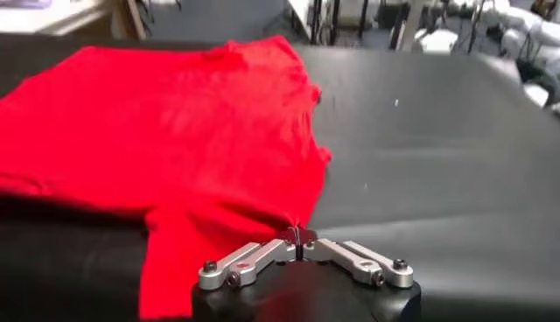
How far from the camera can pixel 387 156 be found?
0.336 m

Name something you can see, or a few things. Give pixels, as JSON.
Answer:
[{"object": "red T-shirt", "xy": [176, 131]}]

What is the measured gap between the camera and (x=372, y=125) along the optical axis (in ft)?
1.240

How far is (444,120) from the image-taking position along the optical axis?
0.389 m

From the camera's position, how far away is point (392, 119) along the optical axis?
0.388m
